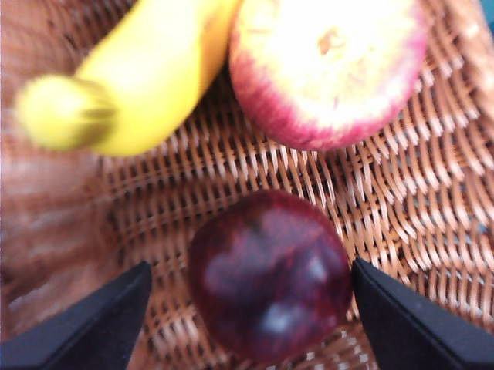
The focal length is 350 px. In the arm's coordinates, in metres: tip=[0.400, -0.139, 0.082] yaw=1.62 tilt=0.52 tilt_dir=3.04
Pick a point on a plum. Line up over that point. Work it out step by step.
Plum: at (270, 276)
Going straight down, the gripper lands at: (255, 269)
Offset right in the image: about 0.003 m
Offset up in the image: about -0.001 m
Image right, in the arm's axes = (cos(yaw), sin(yaw)) = (cos(1.62), sin(1.62)) = (-0.049, 0.999)
Image up, in the arm's axes = (-sin(yaw), cos(yaw)) = (-0.999, -0.049)
Move = offset right * image right + offset up * image up = 0.003 * (-0.049, 0.999) + (-0.001) * (-0.999, -0.049) = (0.001, 0.003) m
Goal = tip + move = (0.400, -0.139) + (0.001, 0.003) = (0.401, -0.136) m
Distance to move = sqrt(0.001^2 + 0.003^2) = 0.003 m
Lined up already (within 0.02 m)? 0.003 < 0.02, so yes
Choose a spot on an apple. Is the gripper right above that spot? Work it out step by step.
Apple: at (329, 70)
Going straight down, the gripper lands at: (255, 269)
Offset right in the image: about 0.022 m
Offset up in the image: about 0.064 m
Image right, in the arm's axes = (cos(yaw), sin(yaw)) = (cos(1.62), sin(1.62)) = (-0.049, 0.999)
Image up, in the arm's axes = (-sin(yaw), cos(yaw)) = (-0.999, -0.049)
Move = offset right * image right + offset up * image up = 0.022 * (-0.049, 0.999) + 0.064 * (-0.999, -0.049) = (-0.065, 0.019) m
Goal = tip + move = (0.400, -0.139) + (-0.065, 0.019) = (0.335, -0.120) m
Distance to move = sqrt((-0.065)^2 + 0.019^2) = 0.068 m
Lined up (within 0.02 m)? 0.068 >= 0.02, so no
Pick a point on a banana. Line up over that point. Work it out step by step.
Banana: at (123, 85)
Going straight down, the gripper lands at: (255, 269)
Offset right in the image: about -0.040 m
Offset up in the image: about 0.054 m
Image right, in the arm's axes = (cos(yaw), sin(yaw)) = (cos(1.62), sin(1.62)) = (-0.049, 0.999)
Image up, in the arm's axes = (-sin(yaw), cos(yaw)) = (-0.999, -0.049)
Move = offset right * image right + offset up * image up = -0.040 * (-0.049, 0.999) + 0.054 * (-0.999, -0.049) = (-0.052, -0.043) m
Goal = tip + move = (0.400, -0.139) + (-0.052, -0.043) = (0.348, -0.182) m
Distance to move = sqrt((-0.052)^2 + (-0.043)^2) = 0.067 m
Lined up already (within 0.02 m)? 0.067 >= 0.02, so no
